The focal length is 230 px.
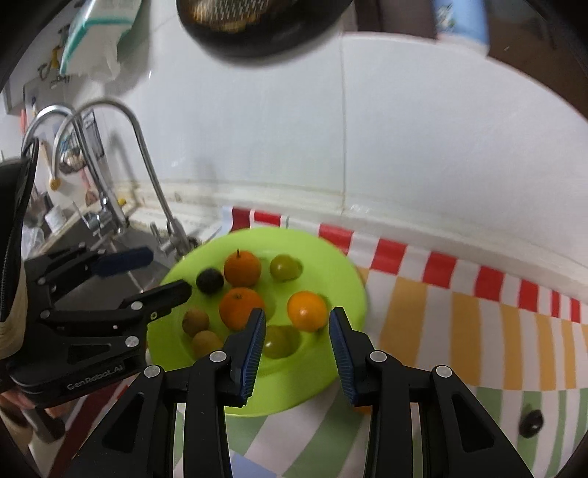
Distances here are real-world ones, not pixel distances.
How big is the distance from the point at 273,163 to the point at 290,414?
26.6cm

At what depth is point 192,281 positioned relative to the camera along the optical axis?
23.6cm

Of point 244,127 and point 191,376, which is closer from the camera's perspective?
point 191,376

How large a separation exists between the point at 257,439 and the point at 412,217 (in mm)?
262

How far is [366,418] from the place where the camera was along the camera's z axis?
131 millimetres

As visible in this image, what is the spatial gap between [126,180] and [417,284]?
663mm

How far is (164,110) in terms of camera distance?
0.27 metres

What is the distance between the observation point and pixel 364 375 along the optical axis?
7.0 centimetres

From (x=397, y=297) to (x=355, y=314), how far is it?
61 millimetres

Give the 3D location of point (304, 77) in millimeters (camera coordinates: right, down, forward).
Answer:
(7, -178, 179)

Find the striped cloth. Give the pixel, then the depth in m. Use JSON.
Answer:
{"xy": [459, 331], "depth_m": 0.171}

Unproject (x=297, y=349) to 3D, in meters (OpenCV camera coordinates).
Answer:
(0.000, 0.080, 0.175)

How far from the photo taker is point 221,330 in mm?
195

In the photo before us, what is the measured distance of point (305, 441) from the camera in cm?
12.2

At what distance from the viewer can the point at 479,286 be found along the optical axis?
0.654 feet

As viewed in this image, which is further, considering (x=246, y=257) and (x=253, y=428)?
(x=246, y=257)

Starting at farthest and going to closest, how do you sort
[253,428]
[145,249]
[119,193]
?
[119,193] > [145,249] > [253,428]

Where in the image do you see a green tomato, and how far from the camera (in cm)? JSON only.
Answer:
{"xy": [279, 342], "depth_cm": 16.8}

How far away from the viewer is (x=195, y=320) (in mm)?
182
